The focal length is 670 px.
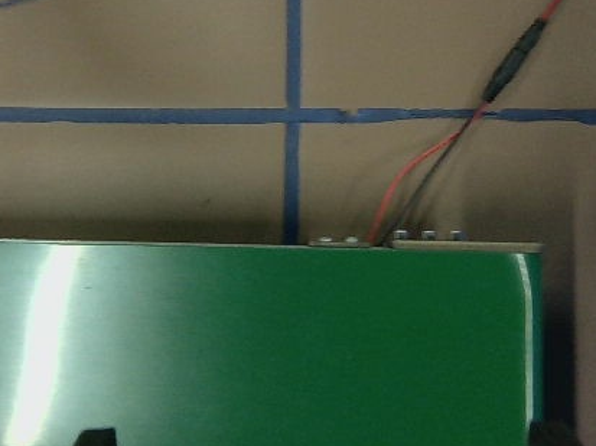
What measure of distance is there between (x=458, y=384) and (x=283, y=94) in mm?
206

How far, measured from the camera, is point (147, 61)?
439 mm

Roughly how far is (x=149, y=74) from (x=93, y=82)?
0.128 feet

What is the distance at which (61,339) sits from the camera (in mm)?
375

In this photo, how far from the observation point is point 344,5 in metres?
0.43

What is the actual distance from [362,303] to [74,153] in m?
0.22

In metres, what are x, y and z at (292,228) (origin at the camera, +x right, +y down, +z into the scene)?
(-0.004, 0.004, 0.435)

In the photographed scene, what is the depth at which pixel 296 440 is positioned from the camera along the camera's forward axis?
0.37 m

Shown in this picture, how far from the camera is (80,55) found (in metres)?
0.44

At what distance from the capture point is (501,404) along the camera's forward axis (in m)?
0.36

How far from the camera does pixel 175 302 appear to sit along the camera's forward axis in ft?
1.22

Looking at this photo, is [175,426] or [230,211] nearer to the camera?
[175,426]

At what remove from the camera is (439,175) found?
16.90 inches

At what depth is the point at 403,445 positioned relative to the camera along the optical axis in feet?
1.20

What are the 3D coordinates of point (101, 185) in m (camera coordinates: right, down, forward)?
(-0.131, -0.025, 0.442)

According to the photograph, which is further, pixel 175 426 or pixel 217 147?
pixel 217 147

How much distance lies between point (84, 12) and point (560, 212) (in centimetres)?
33.6

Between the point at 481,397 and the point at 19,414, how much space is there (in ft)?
0.84

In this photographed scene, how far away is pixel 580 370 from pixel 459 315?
0.383 feet

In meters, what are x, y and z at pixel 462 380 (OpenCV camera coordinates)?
(0.087, 0.083, 0.363)

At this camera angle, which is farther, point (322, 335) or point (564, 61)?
point (564, 61)
